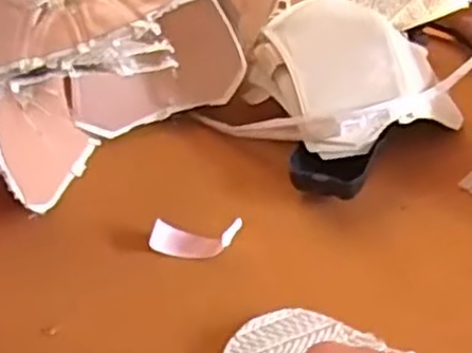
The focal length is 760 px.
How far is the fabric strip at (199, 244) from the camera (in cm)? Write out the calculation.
Edges: (148, 240), (234, 238)
True size ≈ 5.4 cm
Size in pixels = √((234 − 148)² + (240 − 238)²) = 86 px
Distance = focal length × true size ÷ size in pixels = 760 × 5.4 ÷ 86 = 47.7 cm
